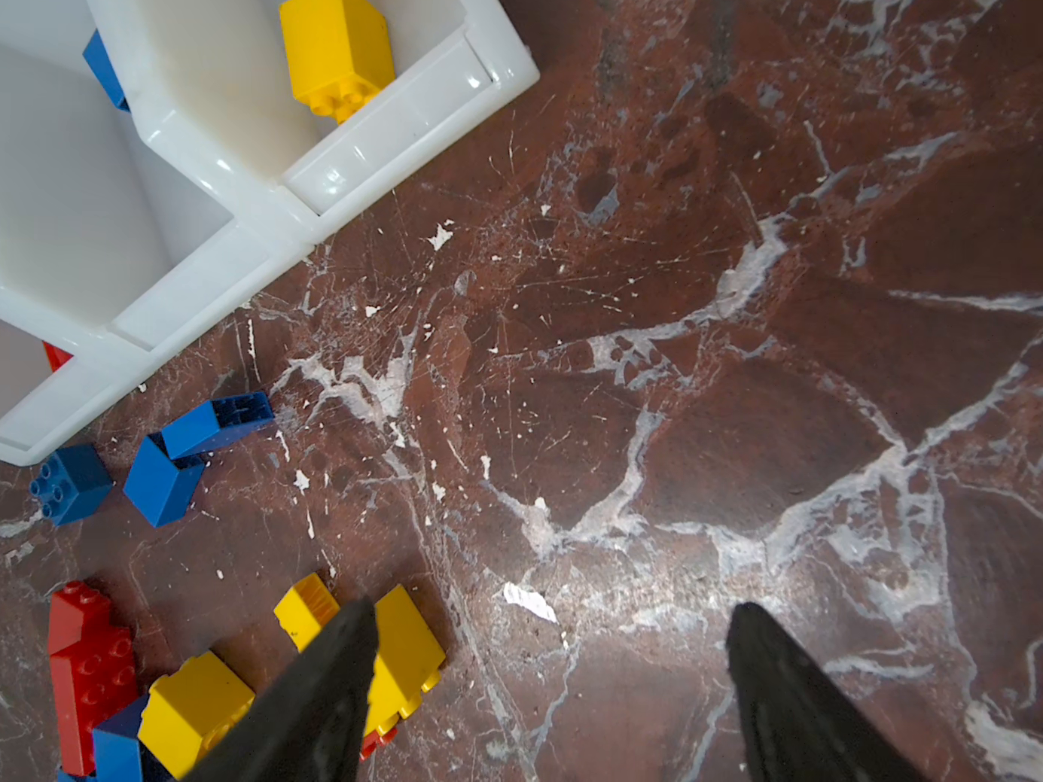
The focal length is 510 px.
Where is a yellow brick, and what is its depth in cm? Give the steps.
Position in the image: (335, 27)
Edges: (288, 59), (388, 41)
Size in the image = √((388 - 288)² + (59 - 41)²) = 102 px
Physical size ≈ 4.2 cm
Distance from the camera = focal length × physical size / size in the image = 510 × 4.2 / 102 = 21.0 cm
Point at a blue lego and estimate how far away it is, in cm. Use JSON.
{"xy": [220, 422], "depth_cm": 25.1}
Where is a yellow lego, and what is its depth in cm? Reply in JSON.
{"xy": [199, 701], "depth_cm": 27.0}
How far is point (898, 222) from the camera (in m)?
0.175
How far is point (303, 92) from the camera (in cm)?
21.4
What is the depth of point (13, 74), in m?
0.258
